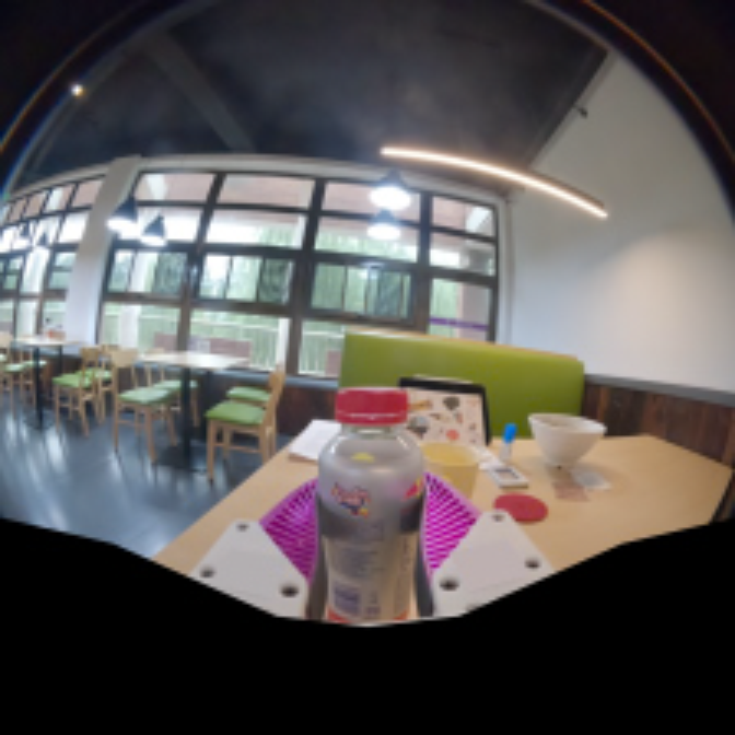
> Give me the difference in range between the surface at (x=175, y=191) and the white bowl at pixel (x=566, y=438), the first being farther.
Approximately 2.08 metres.
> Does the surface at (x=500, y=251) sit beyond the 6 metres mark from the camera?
Nope
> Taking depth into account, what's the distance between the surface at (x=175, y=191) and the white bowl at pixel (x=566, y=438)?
About 4.31 metres apart.
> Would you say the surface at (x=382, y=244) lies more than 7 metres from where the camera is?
Nope
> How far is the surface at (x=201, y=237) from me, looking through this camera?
I'd say 2.70 metres.
